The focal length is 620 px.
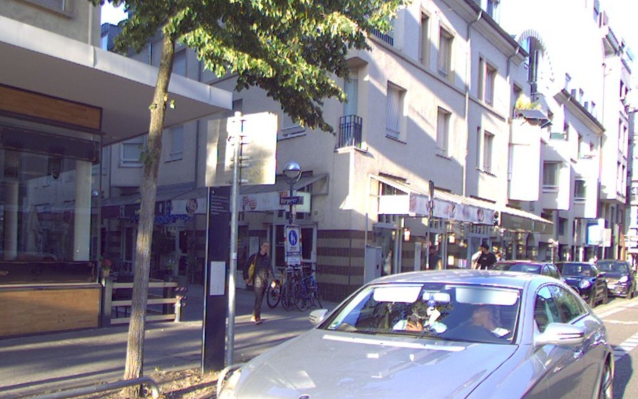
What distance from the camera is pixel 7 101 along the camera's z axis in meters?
8.66

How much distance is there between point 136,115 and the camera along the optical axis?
1112 cm

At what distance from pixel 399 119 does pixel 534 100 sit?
17059mm

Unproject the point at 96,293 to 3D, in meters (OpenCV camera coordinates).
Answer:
(-3.70, 1.50, 9.87)

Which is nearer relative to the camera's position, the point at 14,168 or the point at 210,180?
the point at 210,180

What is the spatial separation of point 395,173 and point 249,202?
15.3 ft

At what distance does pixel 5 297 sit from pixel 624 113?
5026cm

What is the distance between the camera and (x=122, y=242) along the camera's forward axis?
28.9 m

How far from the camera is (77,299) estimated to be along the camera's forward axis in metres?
9.56

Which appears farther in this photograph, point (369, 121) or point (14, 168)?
point (369, 121)

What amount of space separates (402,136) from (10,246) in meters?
12.6

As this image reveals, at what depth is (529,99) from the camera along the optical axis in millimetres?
30719

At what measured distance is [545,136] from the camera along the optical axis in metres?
35.3

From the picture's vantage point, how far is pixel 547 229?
31765 millimetres

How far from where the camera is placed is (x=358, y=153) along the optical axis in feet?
59.0

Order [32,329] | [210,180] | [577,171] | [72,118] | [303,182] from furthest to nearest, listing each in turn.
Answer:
[577,171] > [303,182] > [72,118] > [32,329] > [210,180]

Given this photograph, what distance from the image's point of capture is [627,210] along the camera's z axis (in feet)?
196

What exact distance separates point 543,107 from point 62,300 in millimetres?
25912

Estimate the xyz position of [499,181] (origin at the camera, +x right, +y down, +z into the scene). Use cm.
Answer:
(753, -64, 2872)

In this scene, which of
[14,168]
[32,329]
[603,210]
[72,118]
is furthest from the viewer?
[603,210]

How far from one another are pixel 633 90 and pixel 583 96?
39.2 ft

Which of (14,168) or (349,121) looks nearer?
(14,168)

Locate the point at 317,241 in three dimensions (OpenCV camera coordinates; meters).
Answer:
(-0.10, 1.23, 19.02)
